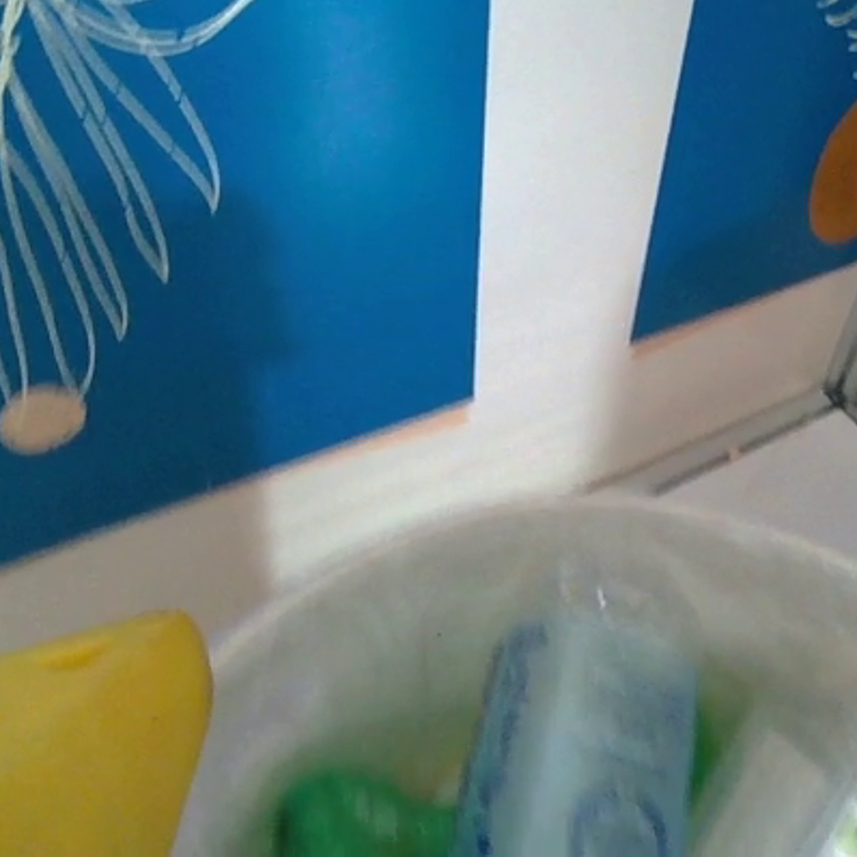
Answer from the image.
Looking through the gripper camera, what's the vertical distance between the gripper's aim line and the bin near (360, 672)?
down by 5.7 in
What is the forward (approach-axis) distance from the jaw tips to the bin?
5.2 in
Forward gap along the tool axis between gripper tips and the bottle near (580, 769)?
3.1 in
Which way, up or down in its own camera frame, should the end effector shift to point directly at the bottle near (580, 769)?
down
